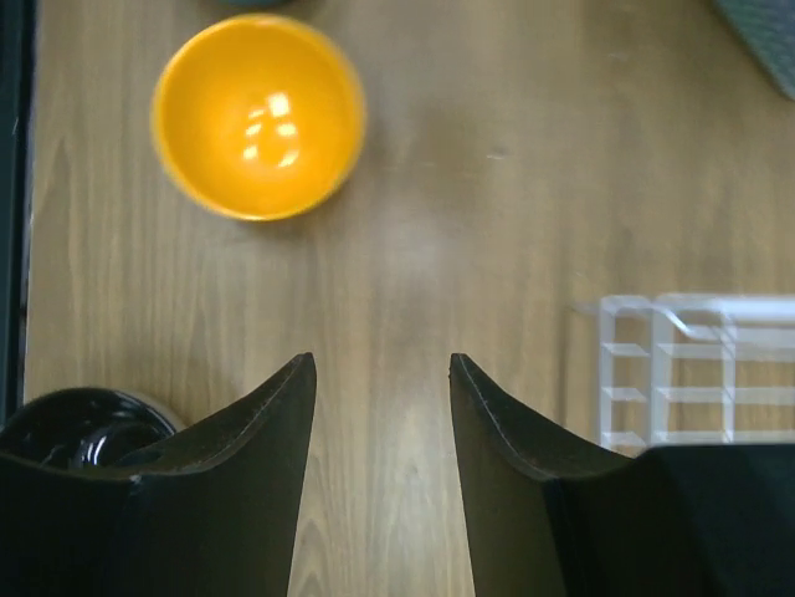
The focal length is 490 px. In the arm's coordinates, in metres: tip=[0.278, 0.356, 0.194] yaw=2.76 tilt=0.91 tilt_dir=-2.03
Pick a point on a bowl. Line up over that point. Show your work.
Bowl: pixel (257, 105)
Going straight down, the gripper lands at: (365, 339)
Error right in the picture ≈ -0.067 m
Error up in the picture ≈ 0.152 m
Picture right, in the arm's axes = (cos(yaw), sin(yaw)) = (cos(2.76), sin(2.76)) = (-0.928, 0.372)
Picture up, in the arm's axes = (-sin(yaw), cos(yaw)) = (-0.372, -0.928)
Move = error right * picture right + error up * picture up = -0.067 * (-0.928, 0.372) + 0.152 * (-0.372, -0.928) = (0.006, -0.166) m
New position = tip + move = (0.278, 0.356) + (0.006, -0.166) = (0.284, 0.190) m
Length of the move = sqrt(0.006^2 + (-0.166)^2) = 0.166 m
Already lined up (within 0.02 m)? 0.166 >= 0.02, so no
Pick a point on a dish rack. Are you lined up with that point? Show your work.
Dish rack: pixel (733, 330)
Going straight down, the gripper lands at: (365, 339)
Error right in the picture ≈ 0.264 m
Error up in the picture ≈ 0.003 m
Picture right, in the arm's axes = (cos(yaw), sin(yaw)) = (cos(2.76), sin(2.76)) = (-0.928, 0.372)
Picture up, in the arm's axes = (-sin(yaw), cos(yaw)) = (-0.372, -0.928)
Move = error right * picture right + error up * picture up = 0.264 * (-0.928, 0.372) + 0.003 * (-0.372, -0.928) = (-0.246, 0.095) m
New position = tip + move = (0.278, 0.356) + (-0.246, 0.095) = (0.032, 0.451) m
Length of the move = sqrt((-0.246)^2 + 0.095^2) = 0.264 m
Lined up (within 0.02 m)? 0.264 >= 0.02, so no
